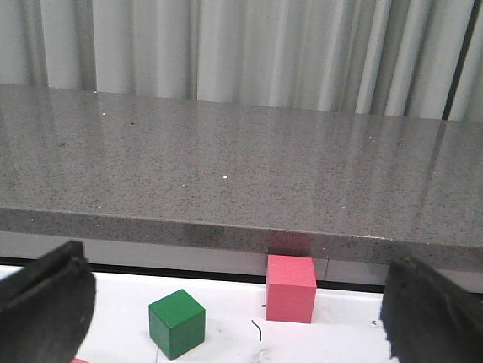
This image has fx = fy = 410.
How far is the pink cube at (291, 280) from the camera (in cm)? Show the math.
True size ≈ 8.1 cm
Edge pixels: (288, 320), (293, 256)
Size in the image = sqrt((293 - 288)^2 + (320 - 256)^2) = 64 px
Distance = focal length * true size / size in the image = 410 * 8.1 / 64 = 51.9 cm
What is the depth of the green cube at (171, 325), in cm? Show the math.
True size ≈ 7.1 cm
Edge pixels: (152, 337), (203, 307)
Size in the image = sqrt((203 - 152)^2 + (337 - 307)^2) = 59 px
Distance = focal length * true size / size in the image = 410 * 7.1 / 59 = 49.3 cm
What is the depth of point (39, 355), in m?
0.08
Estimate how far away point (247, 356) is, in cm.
48.0
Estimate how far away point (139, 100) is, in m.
1.09
